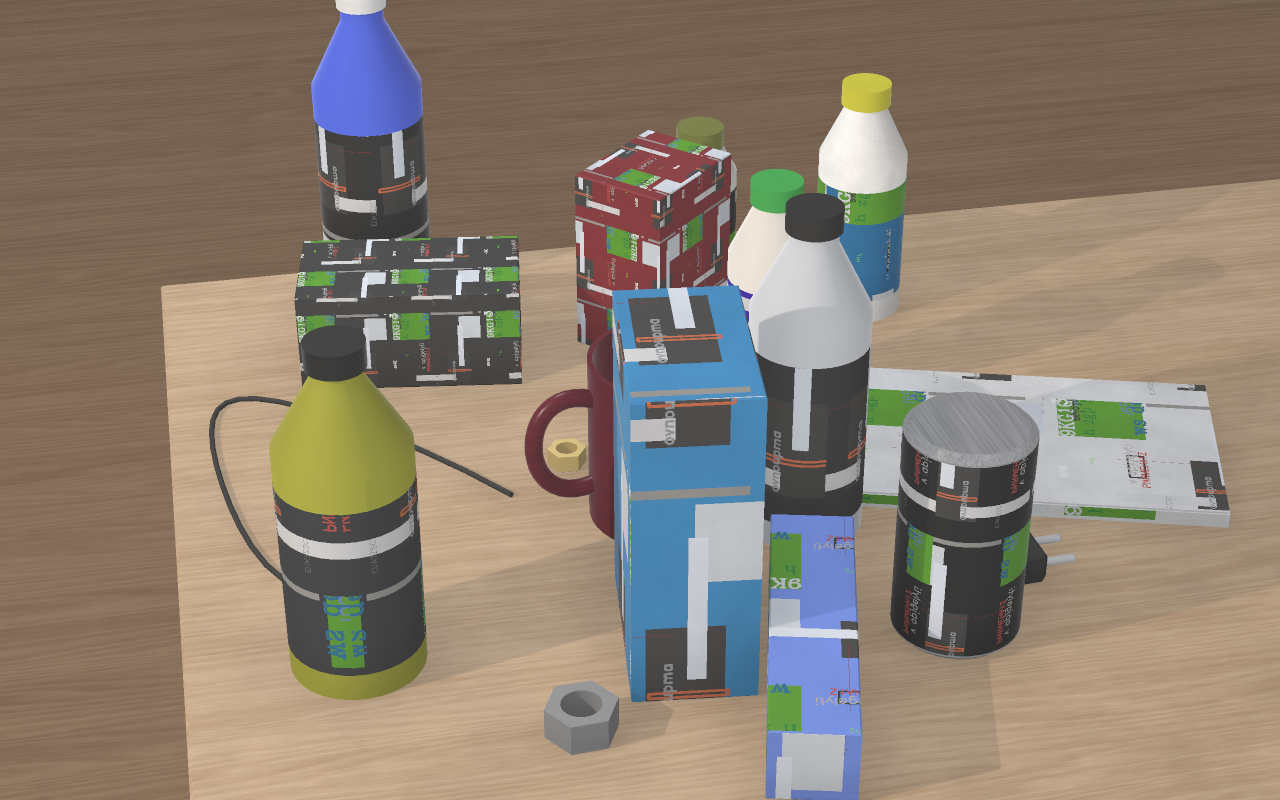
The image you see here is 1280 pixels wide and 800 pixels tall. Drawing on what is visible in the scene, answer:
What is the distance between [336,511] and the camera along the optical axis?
3.535 feet

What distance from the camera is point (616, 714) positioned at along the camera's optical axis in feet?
3.641

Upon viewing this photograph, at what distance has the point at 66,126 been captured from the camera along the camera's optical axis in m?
3.758

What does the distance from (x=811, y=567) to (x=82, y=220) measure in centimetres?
251.1

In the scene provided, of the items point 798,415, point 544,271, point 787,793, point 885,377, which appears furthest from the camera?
point 544,271

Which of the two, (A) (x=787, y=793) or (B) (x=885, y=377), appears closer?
(A) (x=787, y=793)

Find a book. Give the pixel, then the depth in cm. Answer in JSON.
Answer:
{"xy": [1082, 444], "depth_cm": 131.7}

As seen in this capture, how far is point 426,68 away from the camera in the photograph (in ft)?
12.986

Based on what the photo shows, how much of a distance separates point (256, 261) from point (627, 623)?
7.572 feet

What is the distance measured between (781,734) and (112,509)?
6.205ft

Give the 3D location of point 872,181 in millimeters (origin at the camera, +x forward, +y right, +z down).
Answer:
(1406, 141, -133)

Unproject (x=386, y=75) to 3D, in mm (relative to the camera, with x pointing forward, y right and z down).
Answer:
(1393, -153, -195)

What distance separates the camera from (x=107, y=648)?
2.571m

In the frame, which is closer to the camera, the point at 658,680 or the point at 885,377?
the point at 658,680

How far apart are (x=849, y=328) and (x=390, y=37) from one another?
38.5 cm

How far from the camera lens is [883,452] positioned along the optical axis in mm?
1310

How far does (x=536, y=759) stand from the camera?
1.097 m

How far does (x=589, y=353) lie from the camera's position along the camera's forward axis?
4.045 feet
